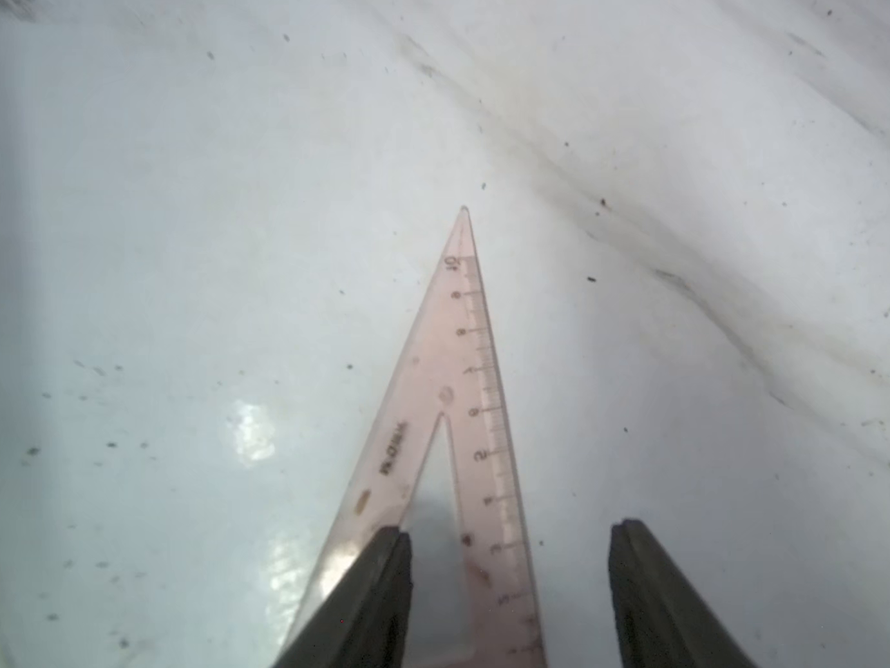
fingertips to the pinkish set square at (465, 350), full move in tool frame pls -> 0.5 inches left, 0.9 inches up and 1.4 inches forward, gripper frame.
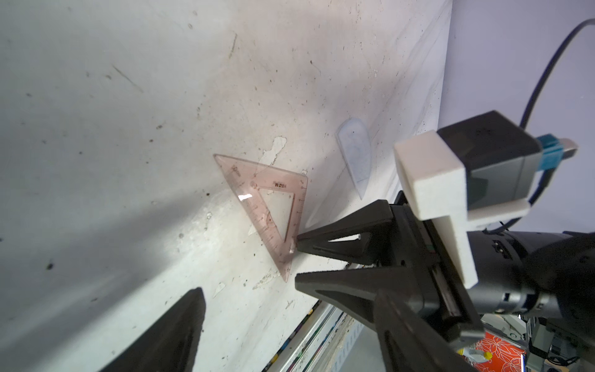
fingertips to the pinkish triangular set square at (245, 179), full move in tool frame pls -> 1.2 inches left, 1.1 inches up and 2.4 inches forward, gripper frame.
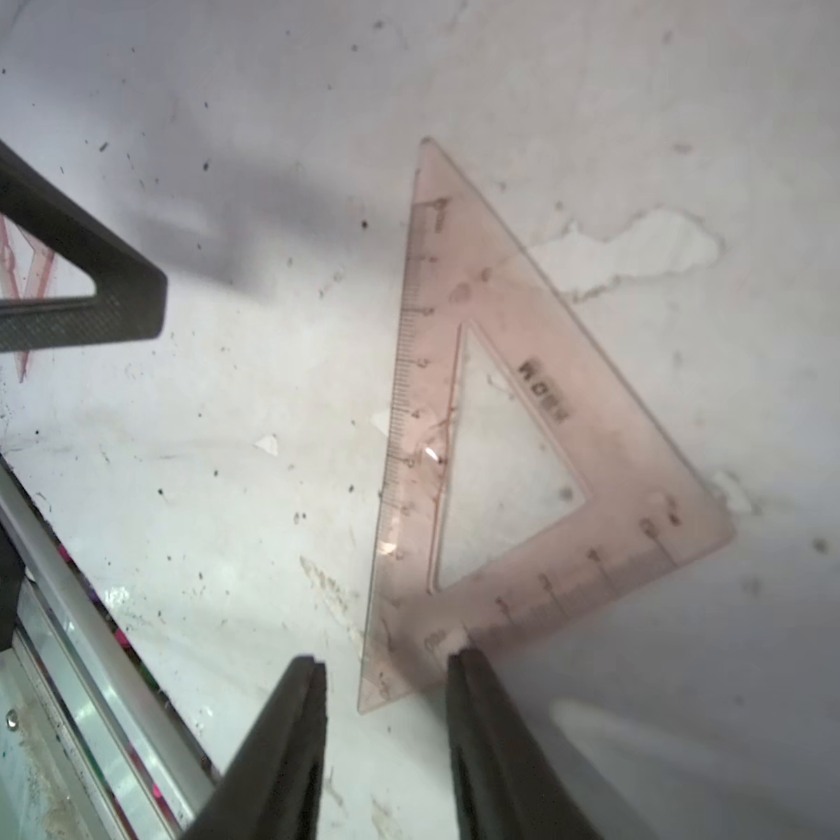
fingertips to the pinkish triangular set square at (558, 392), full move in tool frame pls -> 1.2 inches right, 2.0 inches up and 0.6 inches forward, gripper frame.
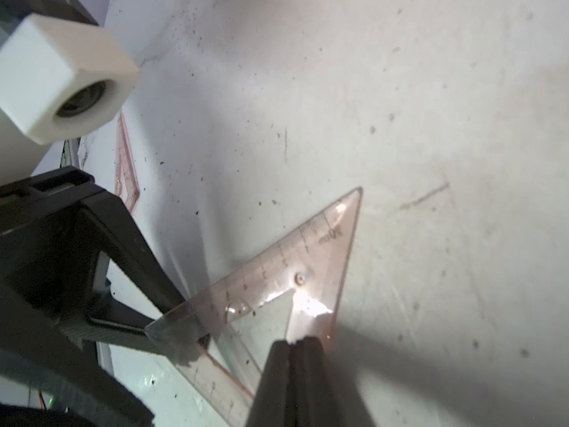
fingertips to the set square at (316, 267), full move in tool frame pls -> 0.3 inches right, 0.6 inches up and 0.7 inches forward, gripper frame.
